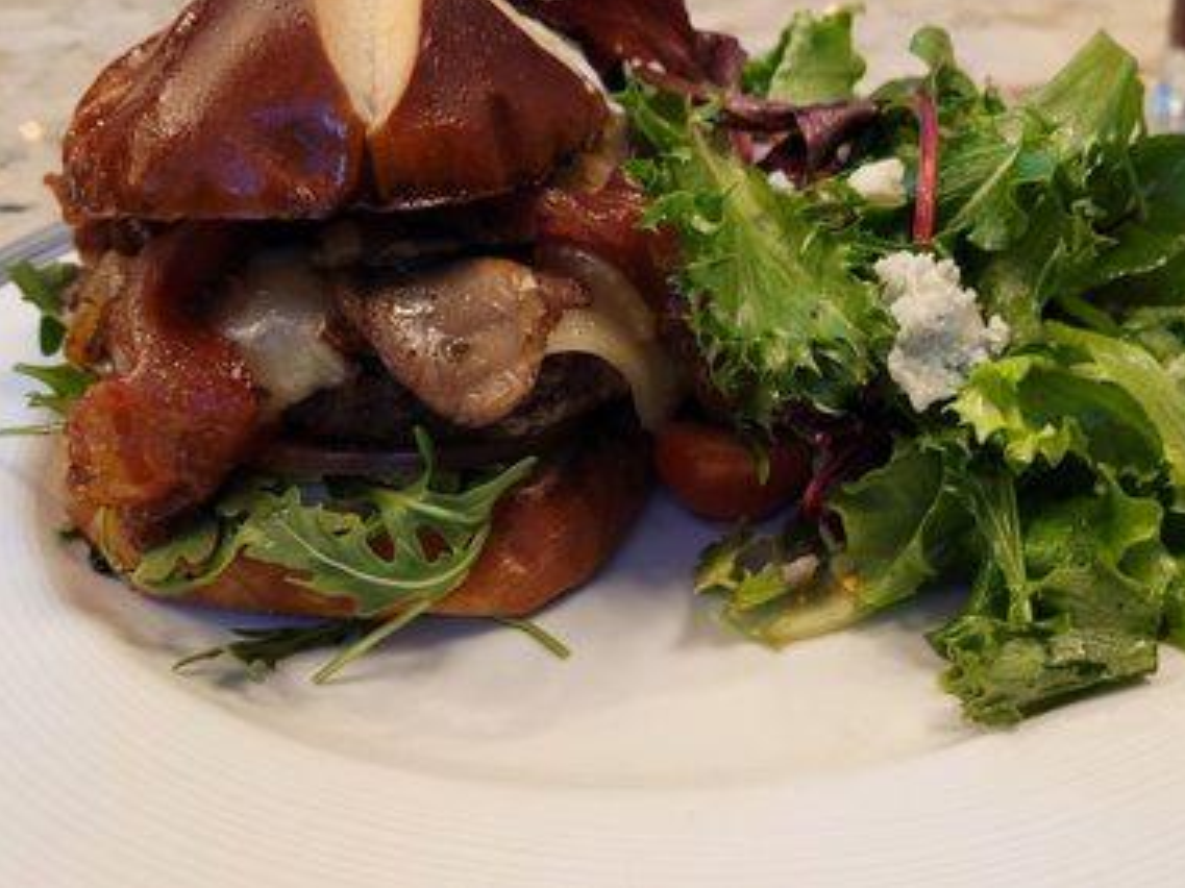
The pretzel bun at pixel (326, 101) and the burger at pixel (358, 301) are 4 cm apart.
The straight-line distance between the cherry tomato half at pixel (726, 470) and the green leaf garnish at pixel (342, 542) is 8 cm.
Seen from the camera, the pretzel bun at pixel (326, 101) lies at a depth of 42 cm.
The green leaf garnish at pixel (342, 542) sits 42 cm from the camera.
